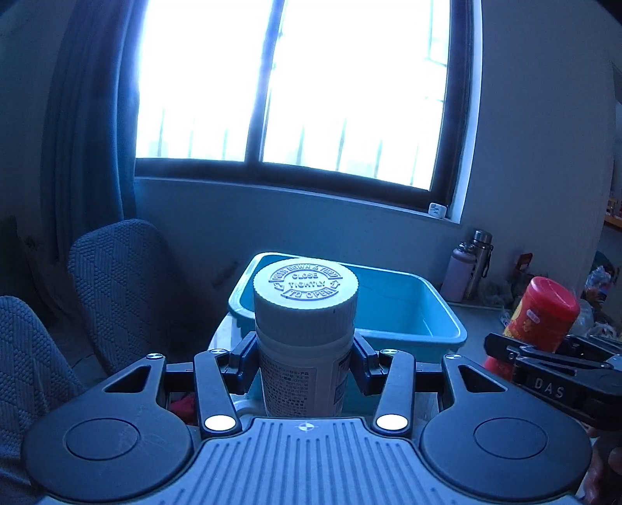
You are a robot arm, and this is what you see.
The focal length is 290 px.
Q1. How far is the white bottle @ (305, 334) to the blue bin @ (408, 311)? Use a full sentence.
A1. The actual distance between the white bottle @ (305, 334) and the blue bin @ (408, 311) is close to 19.2 inches.

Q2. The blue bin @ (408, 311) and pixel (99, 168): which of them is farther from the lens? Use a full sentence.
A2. Of the blue bin @ (408, 311) and pixel (99, 168), the camera is farther from pixel (99, 168).

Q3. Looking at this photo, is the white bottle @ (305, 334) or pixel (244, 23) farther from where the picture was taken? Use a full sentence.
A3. Of the white bottle @ (305, 334) and pixel (244, 23), the more remote from the camera is pixel (244, 23).

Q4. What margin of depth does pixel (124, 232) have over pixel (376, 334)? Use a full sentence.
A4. From the camera, pixel (124, 232) is more distant than pixel (376, 334) by 14.4 inches.

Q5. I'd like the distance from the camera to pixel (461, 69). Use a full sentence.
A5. From where the picture was taken, pixel (461, 69) is about 30.6 inches away.

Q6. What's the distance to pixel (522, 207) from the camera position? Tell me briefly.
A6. The scene depth at pixel (522, 207) is 32.6 inches.

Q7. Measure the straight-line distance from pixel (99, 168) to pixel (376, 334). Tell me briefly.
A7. The Euclidean distance from pixel (99, 168) to pixel (376, 334) measures 36.3 inches.

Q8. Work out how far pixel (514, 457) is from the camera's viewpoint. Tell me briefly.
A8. The z-distance from the camera to pixel (514, 457) is 1.6 inches.

